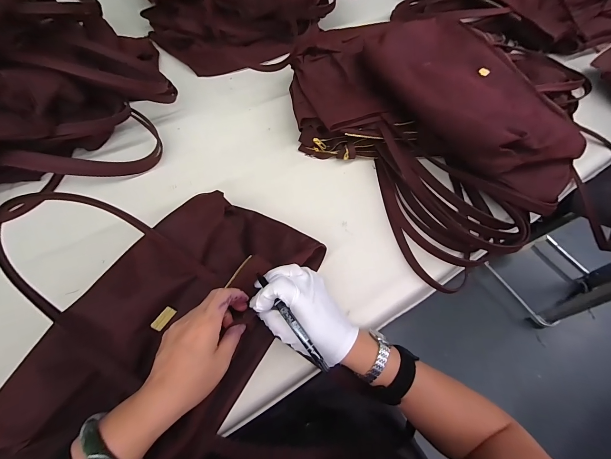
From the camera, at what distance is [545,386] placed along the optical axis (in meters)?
1.015

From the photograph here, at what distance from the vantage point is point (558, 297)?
44.25 inches

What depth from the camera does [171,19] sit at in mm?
610

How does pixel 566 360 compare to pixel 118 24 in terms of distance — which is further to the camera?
pixel 566 360

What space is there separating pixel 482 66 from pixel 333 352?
56.8cm

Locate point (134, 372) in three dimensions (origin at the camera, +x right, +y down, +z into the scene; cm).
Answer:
(-20.1, 16.8, 32.6)

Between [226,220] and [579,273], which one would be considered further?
[579,273]

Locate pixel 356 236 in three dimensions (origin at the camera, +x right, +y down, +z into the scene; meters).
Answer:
(0.082, 0.012, 0.443)

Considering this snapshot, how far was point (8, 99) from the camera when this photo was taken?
389 mm

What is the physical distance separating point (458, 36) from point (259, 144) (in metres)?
0.444

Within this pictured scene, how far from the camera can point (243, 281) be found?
35.5 cm

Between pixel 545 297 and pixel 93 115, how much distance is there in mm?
1566

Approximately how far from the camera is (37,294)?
0.988 feet

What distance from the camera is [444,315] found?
1197 mm

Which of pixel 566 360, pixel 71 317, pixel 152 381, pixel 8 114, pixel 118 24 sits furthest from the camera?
pixel 566 360

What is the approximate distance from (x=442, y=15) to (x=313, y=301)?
2.224ft

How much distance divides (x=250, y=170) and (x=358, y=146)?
0.663 ft

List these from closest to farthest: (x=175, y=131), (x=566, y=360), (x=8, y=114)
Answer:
(x=8, y=114)
(x=175, y=131)
(x=566, y=360)

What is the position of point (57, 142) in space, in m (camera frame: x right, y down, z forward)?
(-0.404, -0.142, 0.453)

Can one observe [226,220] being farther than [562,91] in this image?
No

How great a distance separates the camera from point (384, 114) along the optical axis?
0.494m

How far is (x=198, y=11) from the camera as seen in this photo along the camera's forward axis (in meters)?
0.609

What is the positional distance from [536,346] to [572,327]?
0.572 ft
